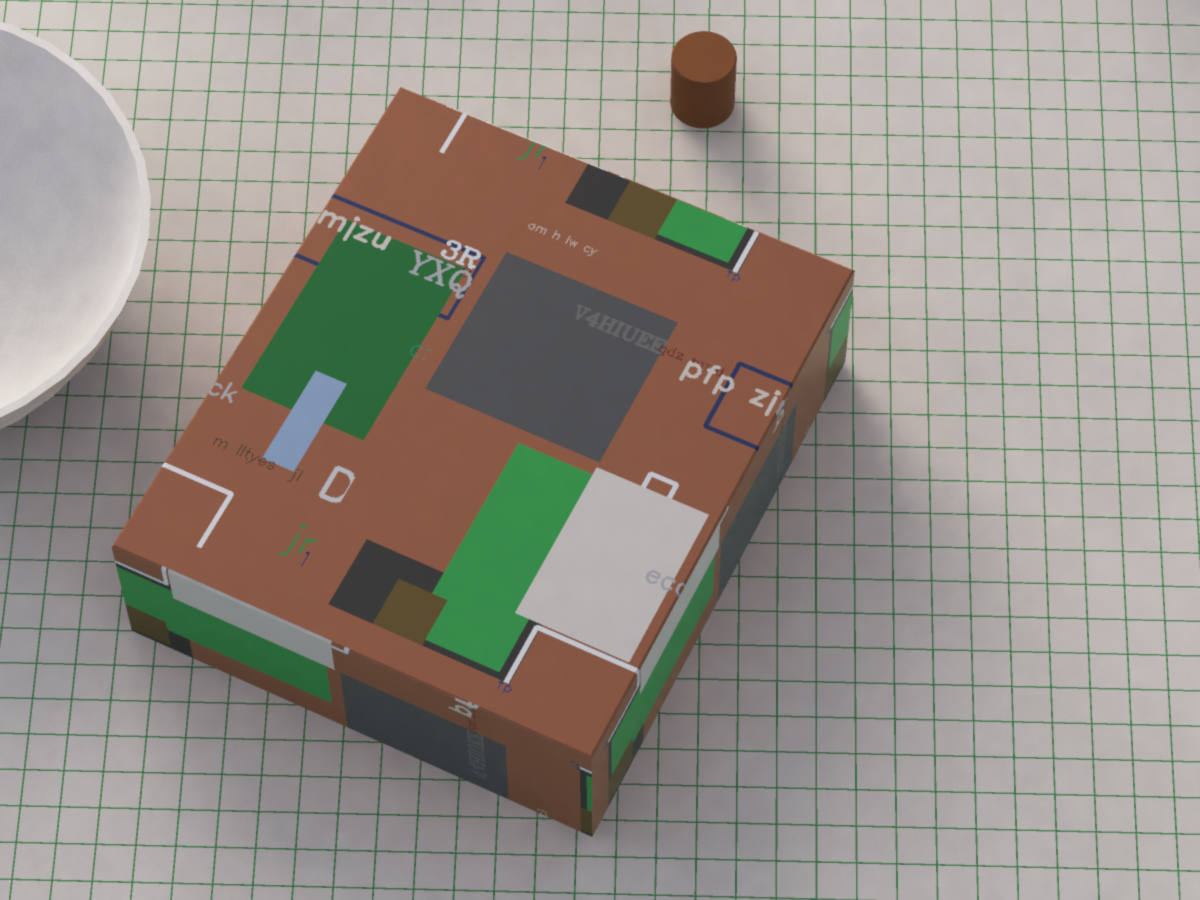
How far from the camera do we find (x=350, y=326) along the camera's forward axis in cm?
122.8

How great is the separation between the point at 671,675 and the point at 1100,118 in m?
0.276

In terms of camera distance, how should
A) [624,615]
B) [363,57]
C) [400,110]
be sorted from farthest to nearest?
[363,57]
[400,110]
[624,615]

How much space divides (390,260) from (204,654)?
144mm

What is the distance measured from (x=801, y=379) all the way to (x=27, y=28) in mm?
332

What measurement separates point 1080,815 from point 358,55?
0.385 m

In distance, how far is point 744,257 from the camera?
1241 millimetres

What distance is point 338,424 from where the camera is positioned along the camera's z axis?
47.63 inches

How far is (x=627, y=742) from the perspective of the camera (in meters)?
1.194

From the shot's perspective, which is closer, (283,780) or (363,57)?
(283,780)

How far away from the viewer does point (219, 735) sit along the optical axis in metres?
1.221

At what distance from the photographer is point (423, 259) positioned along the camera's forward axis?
1241 millimetres

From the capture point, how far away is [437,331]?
1.227 m

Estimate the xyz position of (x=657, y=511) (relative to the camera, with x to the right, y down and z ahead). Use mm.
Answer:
(18, 20, 1194)

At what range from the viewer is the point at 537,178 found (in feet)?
4.124

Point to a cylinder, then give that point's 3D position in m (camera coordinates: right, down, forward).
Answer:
(703, 79), at (0.036, -0.130, 1.316)

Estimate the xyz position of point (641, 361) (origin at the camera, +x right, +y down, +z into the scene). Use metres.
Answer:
(0.014, -0.029, 1.221)

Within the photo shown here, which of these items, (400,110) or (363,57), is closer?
(400,110)
